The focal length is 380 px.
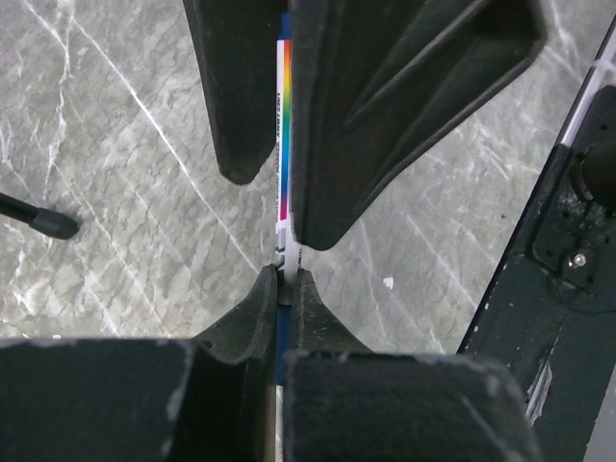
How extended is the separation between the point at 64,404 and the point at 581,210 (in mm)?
390

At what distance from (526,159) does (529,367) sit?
0.18m

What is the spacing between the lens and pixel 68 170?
0.29 m

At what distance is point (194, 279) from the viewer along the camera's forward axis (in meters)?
0.28

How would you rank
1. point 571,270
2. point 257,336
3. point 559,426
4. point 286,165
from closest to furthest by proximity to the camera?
point 257,336
point 286,165
point 559,426
point 571,270

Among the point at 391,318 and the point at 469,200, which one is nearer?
the point at 391,318

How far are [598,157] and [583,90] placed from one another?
0.10m

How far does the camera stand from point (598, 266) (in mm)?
312

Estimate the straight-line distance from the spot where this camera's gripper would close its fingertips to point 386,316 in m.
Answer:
0.16

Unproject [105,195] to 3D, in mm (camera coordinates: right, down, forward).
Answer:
(-153, -29, 285)

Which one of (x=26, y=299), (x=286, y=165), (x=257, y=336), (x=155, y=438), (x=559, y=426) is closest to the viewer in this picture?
(x=155, y=438)

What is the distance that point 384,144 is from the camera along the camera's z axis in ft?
0.33

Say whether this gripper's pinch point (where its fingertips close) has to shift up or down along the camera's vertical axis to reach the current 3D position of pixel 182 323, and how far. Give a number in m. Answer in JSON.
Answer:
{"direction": "down", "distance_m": 0.048}

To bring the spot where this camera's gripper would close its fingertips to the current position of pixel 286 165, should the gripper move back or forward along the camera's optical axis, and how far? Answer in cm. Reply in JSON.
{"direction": "back", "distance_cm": 2.5}

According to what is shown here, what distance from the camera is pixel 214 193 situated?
295 mm

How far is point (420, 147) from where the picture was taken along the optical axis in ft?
0.34

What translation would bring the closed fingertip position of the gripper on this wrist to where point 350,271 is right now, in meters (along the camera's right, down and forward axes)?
(0.040, 0.012, 0.145)

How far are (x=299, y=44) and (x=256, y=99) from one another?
0.06m

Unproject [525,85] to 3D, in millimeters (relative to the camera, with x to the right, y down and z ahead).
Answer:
(208, -141, 356)

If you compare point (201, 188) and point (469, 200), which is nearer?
point (201, 188)

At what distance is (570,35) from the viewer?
376mm

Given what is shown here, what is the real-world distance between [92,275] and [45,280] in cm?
3.2

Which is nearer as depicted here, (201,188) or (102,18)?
(201,188)

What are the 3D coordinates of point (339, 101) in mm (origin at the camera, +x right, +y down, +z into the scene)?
(7, -29, 84)

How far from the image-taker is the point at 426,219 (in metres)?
0.31

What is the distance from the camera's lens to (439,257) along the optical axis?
0.31 metres
